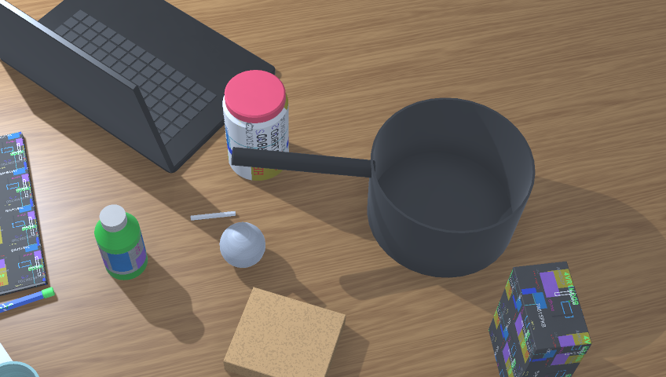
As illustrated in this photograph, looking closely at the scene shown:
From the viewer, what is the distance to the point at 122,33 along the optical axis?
1394 mm

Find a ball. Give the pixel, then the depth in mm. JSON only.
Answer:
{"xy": [242, 244], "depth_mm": 1159}

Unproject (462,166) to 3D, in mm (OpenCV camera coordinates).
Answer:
(175, -30, 1294)

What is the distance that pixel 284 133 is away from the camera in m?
1.218

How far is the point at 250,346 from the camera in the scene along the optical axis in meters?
1.115

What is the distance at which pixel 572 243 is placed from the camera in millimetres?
1238

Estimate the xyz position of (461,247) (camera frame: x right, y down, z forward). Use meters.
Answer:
(0.152, 0.069, 1.136)

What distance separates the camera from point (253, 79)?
1189 millimetres

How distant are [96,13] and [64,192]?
30.8 cm

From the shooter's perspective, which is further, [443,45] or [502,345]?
[443,45]

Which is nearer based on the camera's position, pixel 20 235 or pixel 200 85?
pixel 20 235

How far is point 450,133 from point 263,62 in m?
0.295

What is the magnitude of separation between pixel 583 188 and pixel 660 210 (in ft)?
0.343

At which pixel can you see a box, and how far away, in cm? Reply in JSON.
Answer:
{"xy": [283, 338], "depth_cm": 112.2}

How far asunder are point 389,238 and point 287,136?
0.189 m

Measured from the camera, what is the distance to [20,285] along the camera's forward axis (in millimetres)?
1167

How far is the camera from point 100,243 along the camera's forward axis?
1.125 meters

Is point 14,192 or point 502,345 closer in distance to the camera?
point 502,345

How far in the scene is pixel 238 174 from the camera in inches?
50.07
